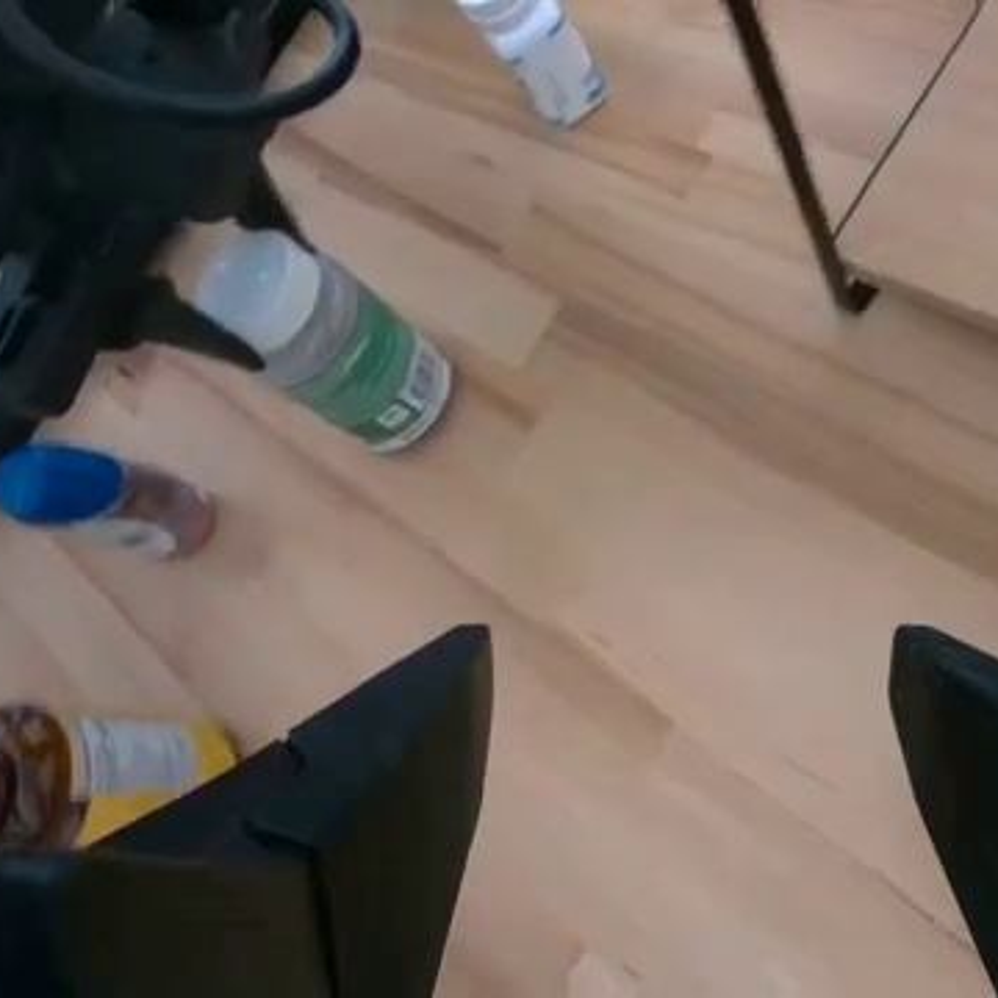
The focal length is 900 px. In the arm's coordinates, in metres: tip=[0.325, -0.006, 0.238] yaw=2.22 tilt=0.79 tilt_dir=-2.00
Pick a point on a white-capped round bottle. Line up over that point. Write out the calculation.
White-capped round bottle: at (558, 101)
Going straight down, the gripper lands at: (943, 750)
Error right in the picture ≈ -0.151 m
Error up in the picture ≈ 0.323 m
Picture right, in the arm's axes = (cos(yaw), sin(yaw)) = (cos(2.22), sin(2.22)) = (-0.605, 0.797)
Picture up, in the arm's axes = (-sin(yaw), cos(yaw)) = (-0.797, -0.605)
Move = error right * picture right + error up * picture up = -0.151 * (-0.605, 0.797) + 0.323 * (-0.797, -0.605) = (-0.166, -0.316) m
Goal = tip + move = (0.325, -0.006) + (-0.166, -0.316) = (0.159, -0.322) m
Distance to move = sqrt((-0.166)^2 + (-0.316)^2) = 0.357 m
Already lined up (within 0.02 m)? 0.357 >= 0.02, so no
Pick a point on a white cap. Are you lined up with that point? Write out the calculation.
White cap: at (264, 273)
Going straight down, the gripper lands at: (943, 750)
Error right in the picture ≈ -0.228 m
Error up in the picture ≈ 0.186 m
Picture right, in the arm's axes = (cos(yaw), sin(yaw)) = (cos(2.22), sin(2.22)) = (-0.605, 0.797)
Picture up, in the arm's axes = (-sin(yaw), cos(yaw)) = (-0.797, -0.605)
Move = error right * picture right + error up * picture up = -0.228 * (-0.605, 0.797) + 0.186 * (-0.797, -0.605) = (-0.010, -0.294) m
Goal = tip + move = (0.325, -0.006) + (-0.010, -0.294) = (0.315, -0.300) m
Distance to move = sqrt((-0.010)^2 + (-0.294)^2) = 0.294 m
Lined up (within 0.02 m)? 0.294 >= 0.02, so no
